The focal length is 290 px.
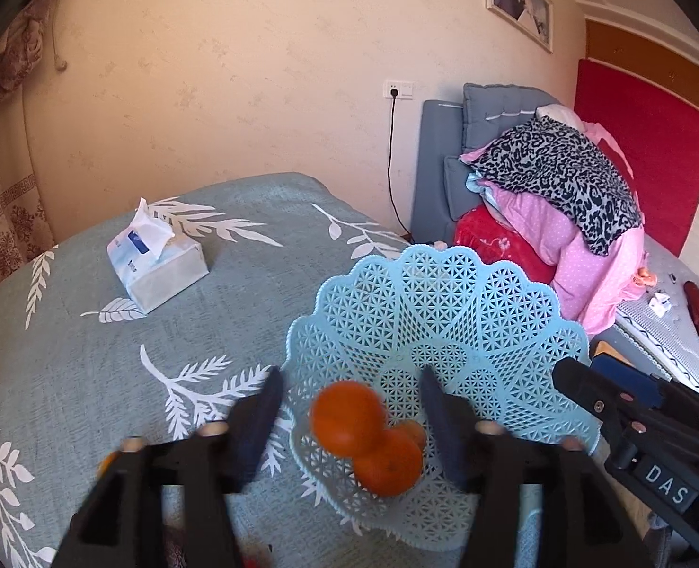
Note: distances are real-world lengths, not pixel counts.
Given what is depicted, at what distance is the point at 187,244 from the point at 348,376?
0.707 feet

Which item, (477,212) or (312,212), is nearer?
(312,212)

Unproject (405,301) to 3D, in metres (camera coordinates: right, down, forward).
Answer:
(0.047, 0.015, 0.242)

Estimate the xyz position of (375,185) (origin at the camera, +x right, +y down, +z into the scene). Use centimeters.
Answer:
(12.9, -49.2, 139.3)

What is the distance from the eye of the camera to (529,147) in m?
1.12

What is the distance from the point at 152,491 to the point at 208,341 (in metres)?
0.20

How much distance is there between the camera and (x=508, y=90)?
118.8 centimetres

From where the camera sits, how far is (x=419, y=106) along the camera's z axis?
1248 mm

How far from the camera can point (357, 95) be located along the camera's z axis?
1072 mm

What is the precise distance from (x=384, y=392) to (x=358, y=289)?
0.08m

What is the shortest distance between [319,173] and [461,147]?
0.77 metres

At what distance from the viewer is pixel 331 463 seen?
0.13m

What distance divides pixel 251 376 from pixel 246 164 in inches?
39.43

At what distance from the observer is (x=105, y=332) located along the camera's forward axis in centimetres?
22.4

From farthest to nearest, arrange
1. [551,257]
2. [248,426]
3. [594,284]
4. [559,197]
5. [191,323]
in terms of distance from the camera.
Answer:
[551,257], [559,197], [594,284], [191,323], [248,426]

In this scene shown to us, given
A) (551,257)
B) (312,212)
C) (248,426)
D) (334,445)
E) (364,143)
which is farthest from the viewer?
(364,143)

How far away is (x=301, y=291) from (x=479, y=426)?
9.11 inches

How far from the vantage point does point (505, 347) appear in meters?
0.21

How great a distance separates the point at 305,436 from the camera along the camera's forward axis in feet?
0.46

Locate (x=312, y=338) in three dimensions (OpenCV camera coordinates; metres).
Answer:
(-0.026, 0.037, 0.195)

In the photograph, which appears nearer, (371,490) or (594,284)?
(371,490)

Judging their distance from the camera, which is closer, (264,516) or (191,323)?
(264,516)

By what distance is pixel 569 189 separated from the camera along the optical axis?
2.804 feet
